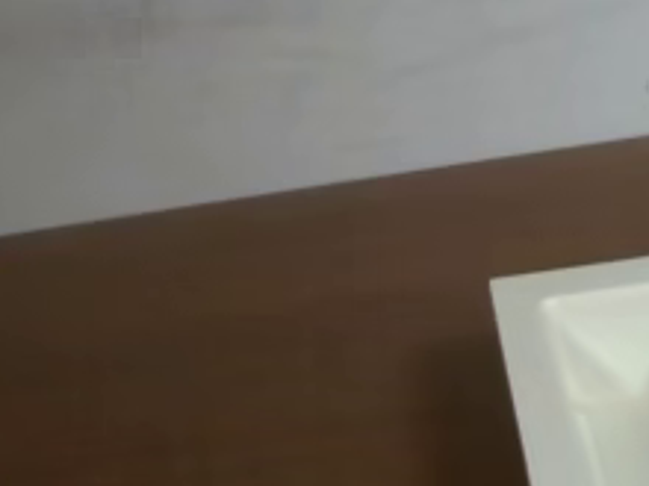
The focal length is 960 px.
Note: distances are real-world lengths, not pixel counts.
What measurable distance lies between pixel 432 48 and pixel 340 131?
77 mm

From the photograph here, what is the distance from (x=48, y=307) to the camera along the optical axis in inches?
21.69

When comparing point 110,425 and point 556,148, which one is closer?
point 110,425

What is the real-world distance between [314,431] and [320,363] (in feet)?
0.164

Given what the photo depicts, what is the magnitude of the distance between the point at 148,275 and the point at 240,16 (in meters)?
0.162

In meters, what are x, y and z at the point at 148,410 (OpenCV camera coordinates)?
(-0.078, 0.076, 0.441)

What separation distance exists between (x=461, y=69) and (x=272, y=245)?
0.158m

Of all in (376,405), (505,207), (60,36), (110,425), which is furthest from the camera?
(60,36)

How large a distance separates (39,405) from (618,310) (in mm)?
271

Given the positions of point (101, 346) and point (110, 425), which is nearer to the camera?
point (110, 425)

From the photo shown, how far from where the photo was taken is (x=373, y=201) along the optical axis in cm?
59.0

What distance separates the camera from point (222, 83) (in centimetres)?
60.1

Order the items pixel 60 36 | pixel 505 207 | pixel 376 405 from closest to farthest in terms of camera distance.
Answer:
pixel 376 405
pixel 505 207
pixel 60 36

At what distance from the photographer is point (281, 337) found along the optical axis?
472mm

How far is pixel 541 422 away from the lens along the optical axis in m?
0.302

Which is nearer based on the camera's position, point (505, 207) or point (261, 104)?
point (505, 207)

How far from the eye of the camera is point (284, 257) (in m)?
0.548

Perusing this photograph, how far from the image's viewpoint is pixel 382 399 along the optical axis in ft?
1.347

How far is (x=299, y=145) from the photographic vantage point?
614 millimetres

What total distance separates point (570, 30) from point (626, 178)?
97mm

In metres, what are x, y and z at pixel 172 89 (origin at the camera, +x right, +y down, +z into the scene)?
(-0.091, -0.093, 0.604)

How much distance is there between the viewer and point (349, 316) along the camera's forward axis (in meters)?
0.476

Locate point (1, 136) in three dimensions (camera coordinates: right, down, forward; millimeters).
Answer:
(-199, -65, 624)
